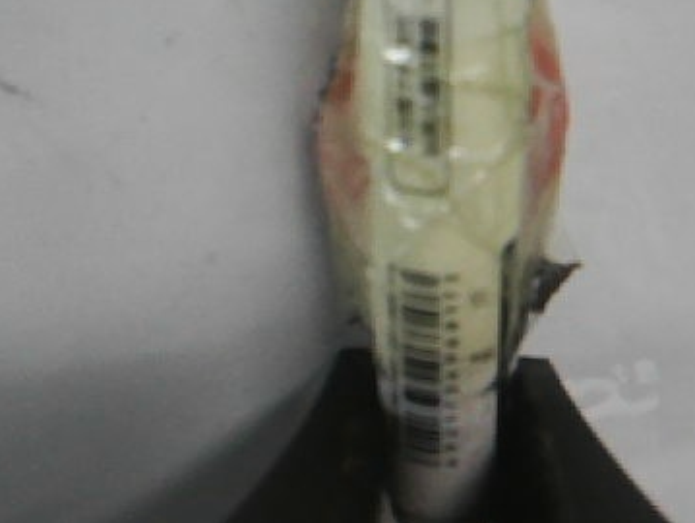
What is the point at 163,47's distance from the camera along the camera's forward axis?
0.105 meters

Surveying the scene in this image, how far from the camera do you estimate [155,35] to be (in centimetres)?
10.5

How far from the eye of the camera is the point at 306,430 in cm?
9.6

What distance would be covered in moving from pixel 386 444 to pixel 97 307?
0.041 metres

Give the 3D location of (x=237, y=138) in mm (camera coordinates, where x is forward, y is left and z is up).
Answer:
(111, 13, 14)

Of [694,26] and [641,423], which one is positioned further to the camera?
[641,423]

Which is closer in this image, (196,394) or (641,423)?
(196,394)

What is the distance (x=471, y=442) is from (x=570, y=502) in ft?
0.060

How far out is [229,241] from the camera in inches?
4.62

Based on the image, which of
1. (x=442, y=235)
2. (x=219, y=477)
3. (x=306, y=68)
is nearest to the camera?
(x=442, y=235)

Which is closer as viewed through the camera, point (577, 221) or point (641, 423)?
point (577, 221)

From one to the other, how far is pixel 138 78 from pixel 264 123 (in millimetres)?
15

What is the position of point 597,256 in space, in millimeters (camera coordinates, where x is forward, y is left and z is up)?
(131, -35, 1)

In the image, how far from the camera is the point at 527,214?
94 mm

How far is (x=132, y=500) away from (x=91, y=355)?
0.023 metres

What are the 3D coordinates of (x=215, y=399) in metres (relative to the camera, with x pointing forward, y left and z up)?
(0.128, 0.017, -0.017)

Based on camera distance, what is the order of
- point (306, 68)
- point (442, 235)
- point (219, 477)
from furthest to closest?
point (219, 477) > point (306, 68) > point (442, 235)

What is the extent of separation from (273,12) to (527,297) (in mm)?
42

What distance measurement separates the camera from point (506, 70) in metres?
0.080

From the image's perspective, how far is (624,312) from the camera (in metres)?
0.136

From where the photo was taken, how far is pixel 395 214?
0.088 meters

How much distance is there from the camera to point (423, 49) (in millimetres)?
79
